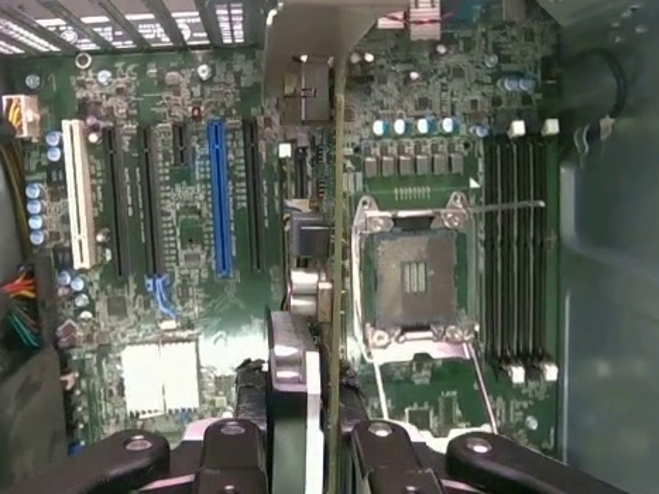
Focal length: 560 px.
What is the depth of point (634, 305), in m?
0.27
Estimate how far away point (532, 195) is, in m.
0.34
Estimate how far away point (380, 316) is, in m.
0.34
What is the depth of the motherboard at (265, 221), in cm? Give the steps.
Physical size ≈ 31.6 cm
Opposite edges: (29, 223), (556, 220)
Size in the image = √((556 - 29)² + (223 - 220)²) = 527 px
Depth = focal length × physical size / size in the image = 560 × 31.6 / 527 = 33.6 cm
